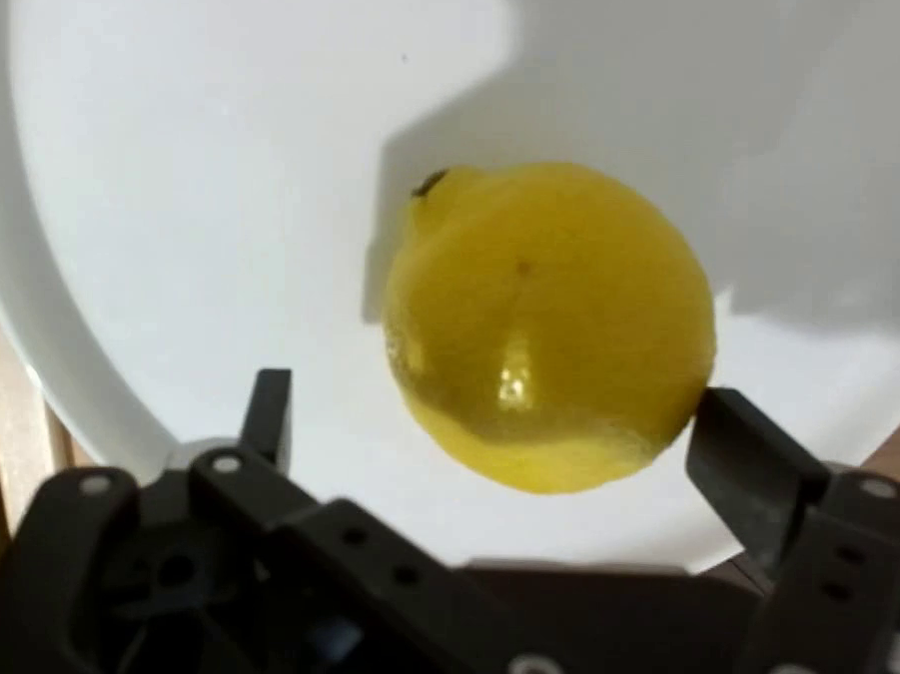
Operator: Which way should I slide the picture under the crop box to centre the white plate at pixel (205, 185), right or left?
Robot: right
Operator: With 12 o'clock as straight ahead, which is closer to the direction of the white plate at pixel (205, 185) for a viewer at the camera looking where it looks: 9 o'clock or 3 o'clock?
Robot: 9 o'clock
